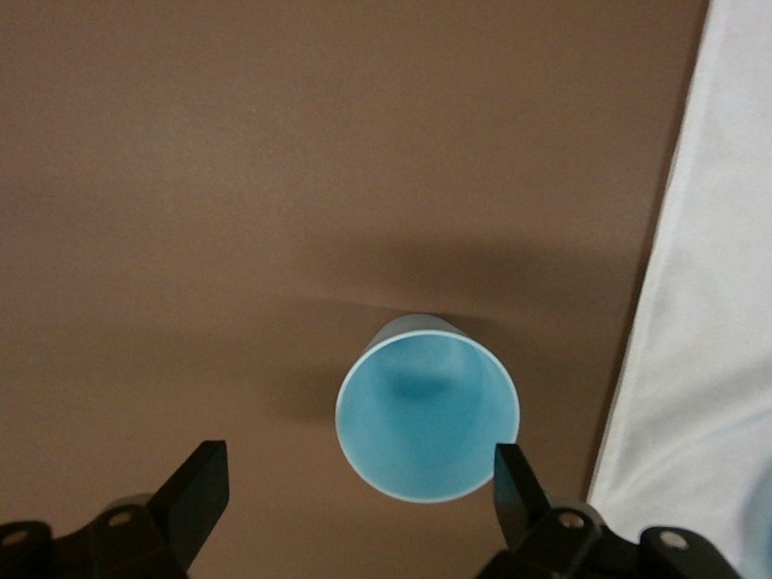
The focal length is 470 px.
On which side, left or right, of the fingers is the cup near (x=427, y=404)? right
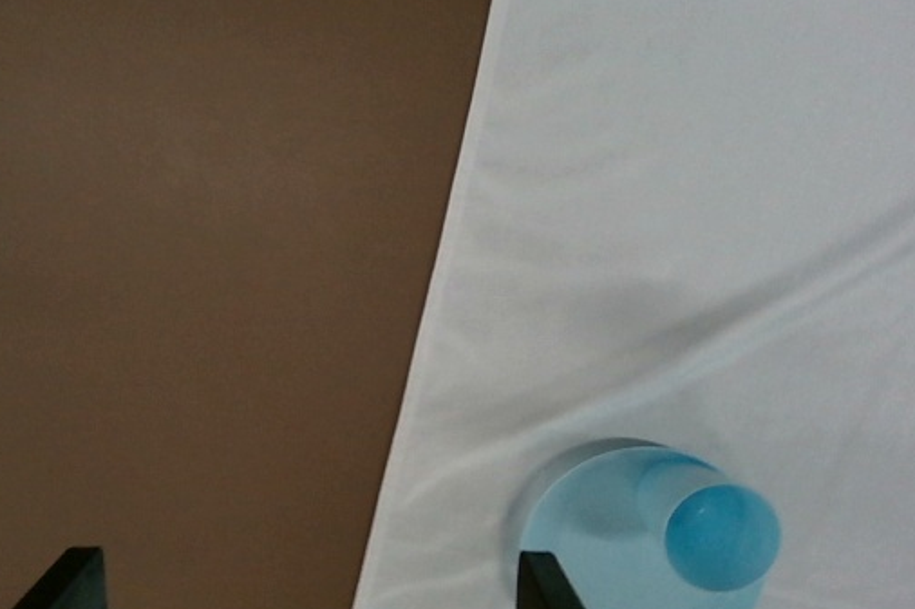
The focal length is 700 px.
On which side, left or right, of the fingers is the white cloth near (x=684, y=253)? right
